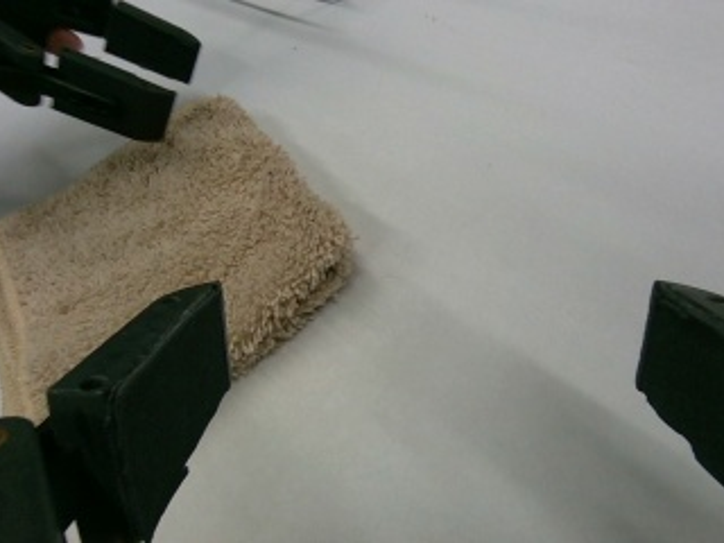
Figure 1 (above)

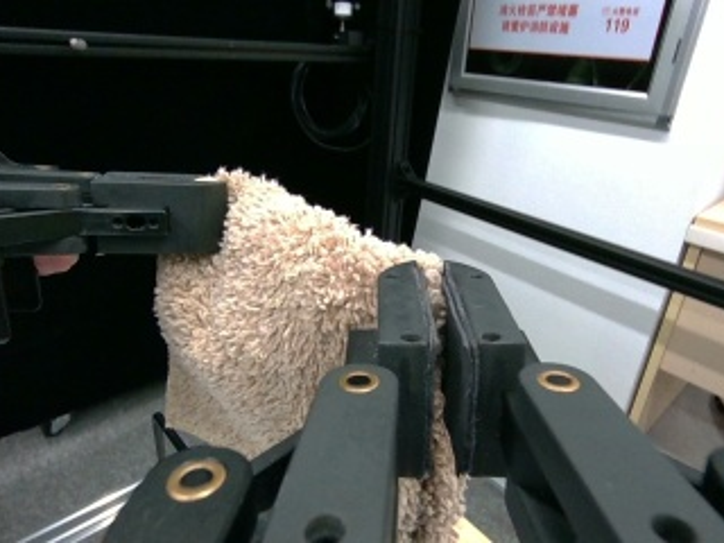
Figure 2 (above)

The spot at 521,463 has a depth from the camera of 2.8 inches.
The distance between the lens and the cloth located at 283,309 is 6.1 inches.
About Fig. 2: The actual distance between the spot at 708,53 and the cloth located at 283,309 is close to 46.7 inches.
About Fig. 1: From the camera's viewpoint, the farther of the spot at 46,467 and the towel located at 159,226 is the towel located at 159,226.
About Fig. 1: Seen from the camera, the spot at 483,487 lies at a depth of 4.9 inches.
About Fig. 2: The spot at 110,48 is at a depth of 35.3 inches.
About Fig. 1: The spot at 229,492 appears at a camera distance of 5.7 inches.
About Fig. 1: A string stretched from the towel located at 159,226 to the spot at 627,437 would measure 7.2 inches.
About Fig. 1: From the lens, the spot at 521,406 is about 5.3 inches away.
